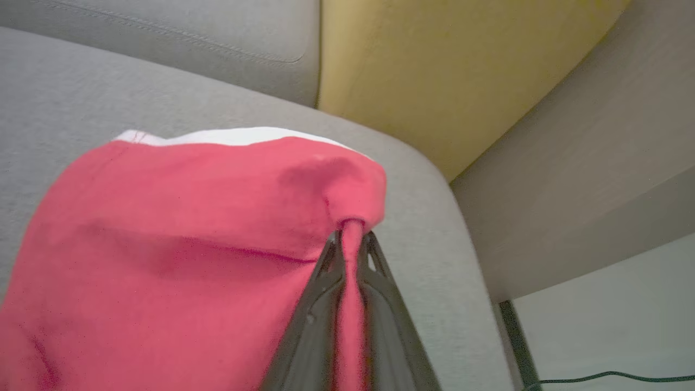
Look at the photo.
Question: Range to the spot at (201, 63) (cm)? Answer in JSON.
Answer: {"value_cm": 37}

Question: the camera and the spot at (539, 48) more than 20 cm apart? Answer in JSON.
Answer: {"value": true}

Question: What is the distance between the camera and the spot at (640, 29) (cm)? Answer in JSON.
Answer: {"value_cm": 31}

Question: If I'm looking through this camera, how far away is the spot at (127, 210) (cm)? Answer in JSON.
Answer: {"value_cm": 15}

